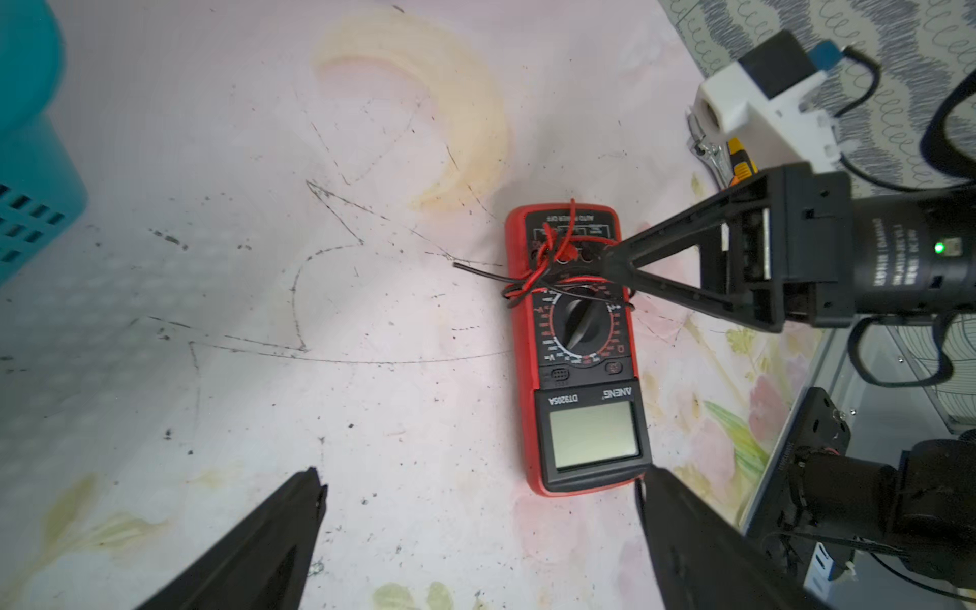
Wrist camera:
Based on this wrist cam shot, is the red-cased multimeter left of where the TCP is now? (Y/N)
N.

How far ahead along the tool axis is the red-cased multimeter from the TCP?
102 mm or so.

